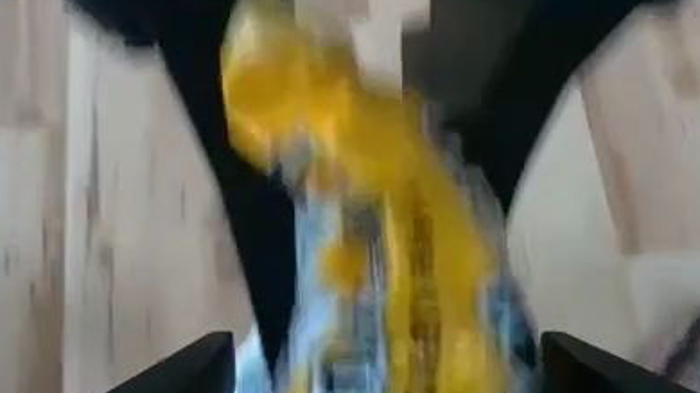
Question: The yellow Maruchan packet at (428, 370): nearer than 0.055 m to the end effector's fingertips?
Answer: yes

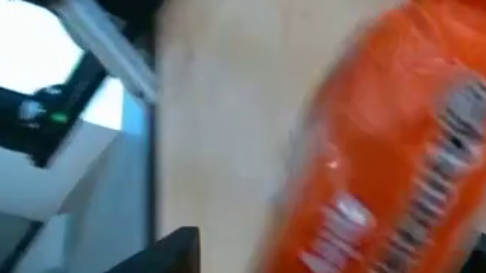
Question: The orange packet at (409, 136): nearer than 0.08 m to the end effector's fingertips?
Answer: yes

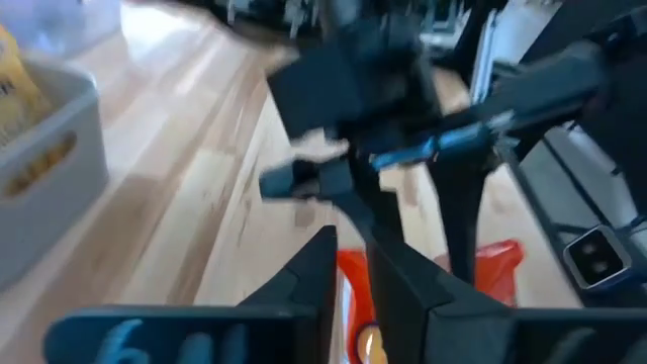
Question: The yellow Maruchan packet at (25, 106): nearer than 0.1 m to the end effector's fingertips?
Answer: no

